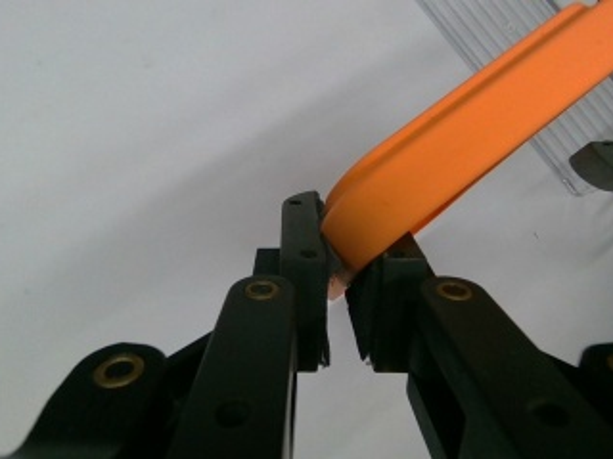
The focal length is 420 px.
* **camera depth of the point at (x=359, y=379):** 9.6 inches
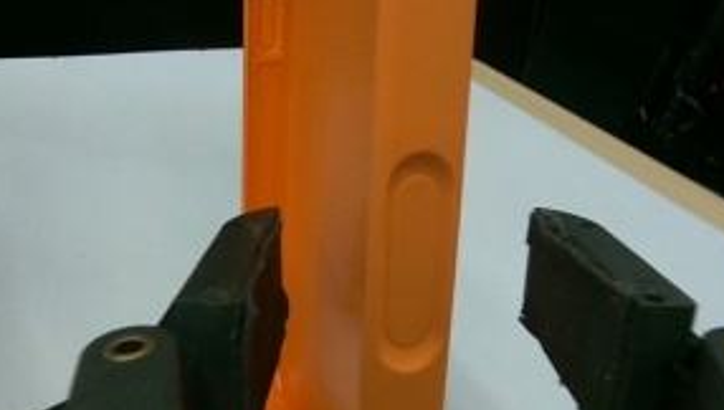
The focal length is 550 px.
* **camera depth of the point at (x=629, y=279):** 2.9 inches
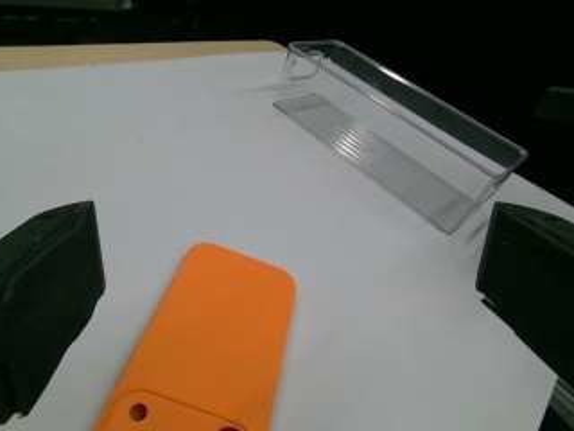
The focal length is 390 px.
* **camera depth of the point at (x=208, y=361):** 7.9 inches
